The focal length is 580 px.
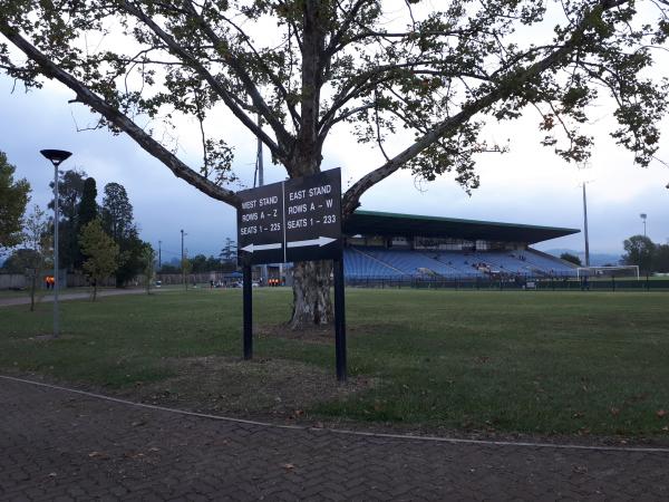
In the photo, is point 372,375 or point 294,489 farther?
point 372,375

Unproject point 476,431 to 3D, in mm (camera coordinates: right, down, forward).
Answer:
(1391, 1762, 5633)

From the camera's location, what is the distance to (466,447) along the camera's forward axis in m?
5.12

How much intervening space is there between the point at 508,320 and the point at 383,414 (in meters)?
12.0

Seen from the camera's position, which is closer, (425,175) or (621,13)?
(621,13)

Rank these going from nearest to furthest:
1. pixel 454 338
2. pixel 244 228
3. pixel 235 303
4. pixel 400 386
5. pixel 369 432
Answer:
pixel 369 432 → pixel 400 386 → pixel 244 228 → pixel 454 338 → pixel 235 303

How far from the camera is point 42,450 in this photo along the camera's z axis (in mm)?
5316

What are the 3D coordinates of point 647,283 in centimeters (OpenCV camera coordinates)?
(2236, 235, 4116)

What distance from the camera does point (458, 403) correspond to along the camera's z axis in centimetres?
652

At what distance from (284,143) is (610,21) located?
277 inches

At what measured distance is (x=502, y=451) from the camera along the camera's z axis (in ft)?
16.4

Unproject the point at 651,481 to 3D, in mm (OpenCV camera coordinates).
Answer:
(2376, 1725, 4312)

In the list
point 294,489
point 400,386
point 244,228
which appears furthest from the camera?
point 244,228

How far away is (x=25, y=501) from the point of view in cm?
415

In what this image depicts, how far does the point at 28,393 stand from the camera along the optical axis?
7.89 m

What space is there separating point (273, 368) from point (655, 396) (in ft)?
16.4

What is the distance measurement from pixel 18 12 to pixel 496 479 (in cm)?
1111

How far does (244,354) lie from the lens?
9.44 metres

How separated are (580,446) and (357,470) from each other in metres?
2.05

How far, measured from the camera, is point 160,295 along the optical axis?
151 feet

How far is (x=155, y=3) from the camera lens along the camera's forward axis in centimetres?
1179

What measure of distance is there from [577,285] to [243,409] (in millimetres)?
42881

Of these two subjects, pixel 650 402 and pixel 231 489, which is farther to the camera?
pixel 650 402
